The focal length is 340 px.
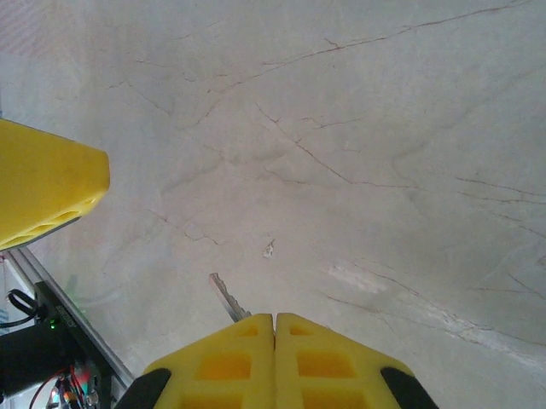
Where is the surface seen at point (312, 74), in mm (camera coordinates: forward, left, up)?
(134, -18, 53)

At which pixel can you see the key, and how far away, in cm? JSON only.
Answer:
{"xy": [223, 294], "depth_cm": 18.1}

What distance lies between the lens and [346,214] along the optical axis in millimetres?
131

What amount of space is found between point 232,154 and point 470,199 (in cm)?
10.8

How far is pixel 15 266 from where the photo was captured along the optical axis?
51.9cm

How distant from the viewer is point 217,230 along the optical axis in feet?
0.606

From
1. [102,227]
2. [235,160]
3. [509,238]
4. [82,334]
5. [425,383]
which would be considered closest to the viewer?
[509,238]

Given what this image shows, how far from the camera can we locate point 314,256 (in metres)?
0.144

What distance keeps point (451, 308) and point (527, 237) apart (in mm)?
32

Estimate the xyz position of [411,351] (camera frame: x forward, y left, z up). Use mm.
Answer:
(120, -52, -53)

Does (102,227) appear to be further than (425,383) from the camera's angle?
Yes

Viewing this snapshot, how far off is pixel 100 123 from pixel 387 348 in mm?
259

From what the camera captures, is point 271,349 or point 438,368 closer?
point 271,349

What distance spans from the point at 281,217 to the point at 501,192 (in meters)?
0.085

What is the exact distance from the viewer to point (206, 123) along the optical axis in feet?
0.592

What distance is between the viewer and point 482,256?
0.102 meters

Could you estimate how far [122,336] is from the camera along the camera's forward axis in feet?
0.937

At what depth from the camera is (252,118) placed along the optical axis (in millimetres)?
158
